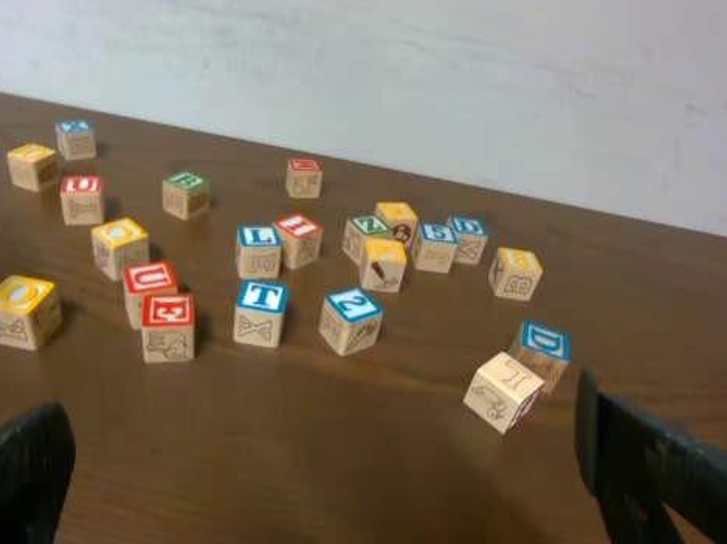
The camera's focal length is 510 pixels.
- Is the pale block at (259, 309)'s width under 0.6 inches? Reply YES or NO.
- NO
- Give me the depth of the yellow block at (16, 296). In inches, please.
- About 11.4 inches
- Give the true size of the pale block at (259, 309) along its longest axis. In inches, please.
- About 1.6 inches
